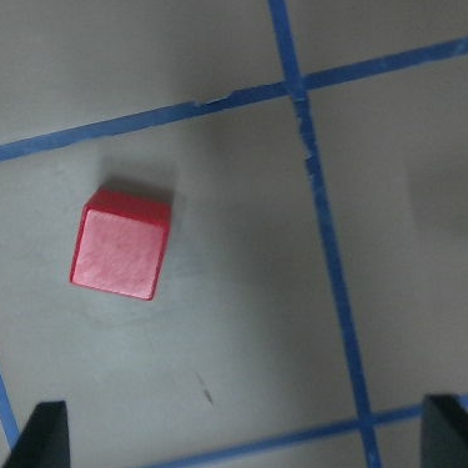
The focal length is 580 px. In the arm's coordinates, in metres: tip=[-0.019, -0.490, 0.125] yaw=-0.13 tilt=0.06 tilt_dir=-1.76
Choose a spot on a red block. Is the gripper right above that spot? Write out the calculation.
Red block: at (120, 246)
Spot straight below the gripper: (219, 263)
Gap right in the image ≈ -0.049 m
Gap up in the image ≈ 0.016 m
Image right, in the arm's axes = (cos(yaw), sin(yaw)) = (cos(-0.13), sin(-0.13)) = (0.992, -0.130)
Image up, in the arm's axes = (-sin(yaw), cos(yaw)) = (0.130, 0.992)
Move = gap right * image right + gap up * image up = -0.049 * (0.992, -0.130) + 0.016 * (0.130, 0.992) = (-0.047, 0.022) m
Target = tip + move = (-0.019, -0.490) + (-0.047, 0.022) = (-0.066, -0.468) m
Length of the move = sqrt((-0.047)^2 + 0.022^2) = 0.052 m
Lined up (within 0.02 m)? 0.052 >= 0.02, so no
